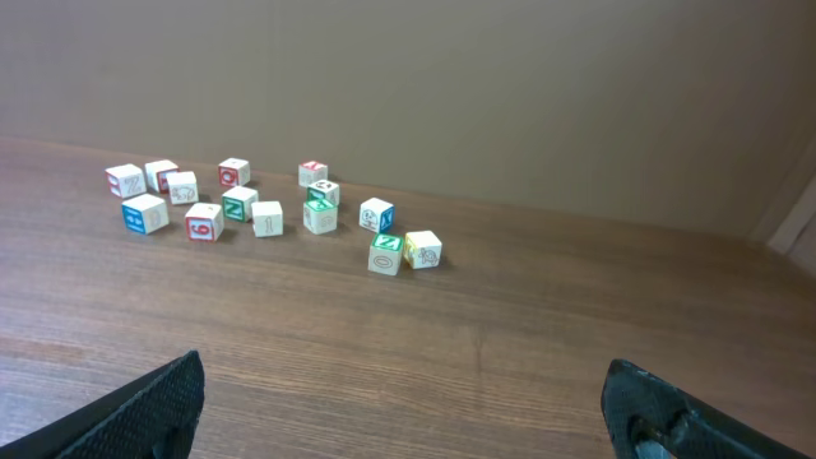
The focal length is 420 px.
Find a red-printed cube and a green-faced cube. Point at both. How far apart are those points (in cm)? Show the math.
Red-printed cube: at (203, 222), depth ≈ 43.6 cm
Green-faced cube: at (239, 203), depth ≈ 47.9 cm
Difference in the image plane ≈ 3.1 cm
Depth difference = 47.9 − 43.6 = 4.3 cm
Distance = √(difference in the image plane² + depth difference²) = √(3.1² + 4.3²) = 5.3 cm
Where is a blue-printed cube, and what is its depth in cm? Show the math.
Pixel: (144, 213)
Edges: (139, 195), (151, 231)
Span in the image = √((151 − 139)² + (231 − 195)²) = 38 px
Physical span ≈ 4.2 cm
Depth = focal length × physical span / span in the image = 420 × 4.2 / 38 = 46.4 cm
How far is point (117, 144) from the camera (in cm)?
62.7
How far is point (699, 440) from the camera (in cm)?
6.5
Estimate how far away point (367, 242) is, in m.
0.486
